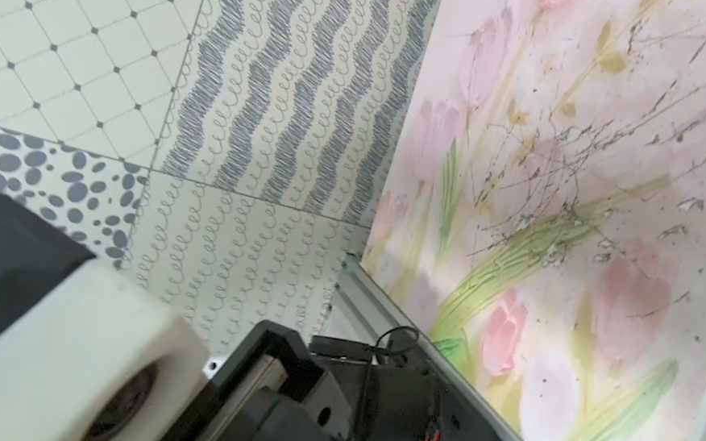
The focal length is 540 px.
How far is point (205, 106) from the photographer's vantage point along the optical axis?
0.69 m

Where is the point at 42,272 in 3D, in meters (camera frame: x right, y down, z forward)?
(-0.054, 0.008, 0.114)

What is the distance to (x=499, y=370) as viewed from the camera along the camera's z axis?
0.43m

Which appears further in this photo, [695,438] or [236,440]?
[695,438]

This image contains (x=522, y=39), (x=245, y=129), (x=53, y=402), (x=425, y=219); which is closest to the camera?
(x=53, y=402)

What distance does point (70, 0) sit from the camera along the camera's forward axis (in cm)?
63.2

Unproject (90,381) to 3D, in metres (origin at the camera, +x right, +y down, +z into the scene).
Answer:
(-0.044, 0.026, 0.108)

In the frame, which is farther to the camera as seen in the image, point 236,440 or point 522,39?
point 522,39

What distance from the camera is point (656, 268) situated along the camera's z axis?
30.9 cm

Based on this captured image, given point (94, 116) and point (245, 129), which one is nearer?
point (94, 116)

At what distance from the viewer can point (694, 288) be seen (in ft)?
0.92

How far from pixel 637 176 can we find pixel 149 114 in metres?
0.54

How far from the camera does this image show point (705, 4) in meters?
0.31

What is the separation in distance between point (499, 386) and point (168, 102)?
0.48 meters

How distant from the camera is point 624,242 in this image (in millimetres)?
337

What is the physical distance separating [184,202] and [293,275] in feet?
0.53

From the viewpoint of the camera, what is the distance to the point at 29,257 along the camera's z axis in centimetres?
11.5

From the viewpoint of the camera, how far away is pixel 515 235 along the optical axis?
0.45m

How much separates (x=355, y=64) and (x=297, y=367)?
23.05 inches

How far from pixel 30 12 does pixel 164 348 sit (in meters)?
0.62

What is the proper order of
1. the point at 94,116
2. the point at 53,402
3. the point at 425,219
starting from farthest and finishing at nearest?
the point at 94,116
the point at 425,219
the point at 53,402

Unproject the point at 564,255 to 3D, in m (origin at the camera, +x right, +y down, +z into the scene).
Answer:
(0.160, 0.025, 0.385)

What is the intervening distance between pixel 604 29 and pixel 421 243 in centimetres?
28.6
